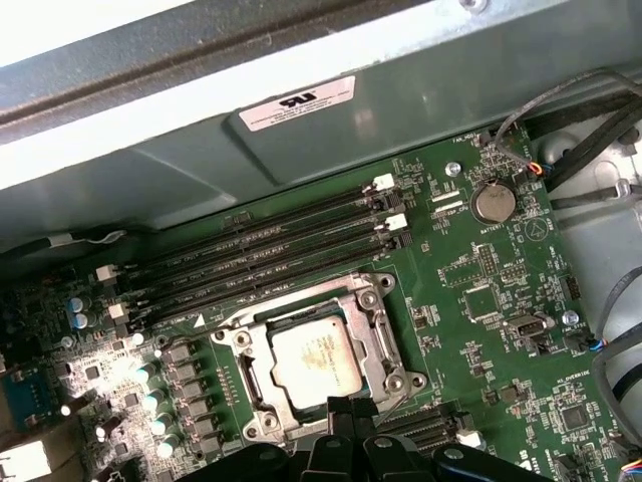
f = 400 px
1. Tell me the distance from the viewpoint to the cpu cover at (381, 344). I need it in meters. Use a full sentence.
The cpu cover at (381, 344) sits 0.206 meters from the camera.
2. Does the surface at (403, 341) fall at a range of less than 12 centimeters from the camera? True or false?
false
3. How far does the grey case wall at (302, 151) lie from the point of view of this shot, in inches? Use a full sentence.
The grey case wall at (302, 151) sits 6.0 inches from the camera.
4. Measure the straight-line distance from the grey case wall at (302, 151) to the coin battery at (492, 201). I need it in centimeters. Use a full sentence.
The direct distance between the grey case wall at (302, 151) and the coin battery at (492, 201) works out to 11.0 centimeters.
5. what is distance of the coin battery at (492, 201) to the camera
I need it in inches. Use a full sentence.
Relative to the camera, the coin battery at (492, 201) sits at a depth of 8.0 inches.
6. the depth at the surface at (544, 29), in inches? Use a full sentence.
The distance between the lens and the surface at (544, 29) is 4.1 inches.
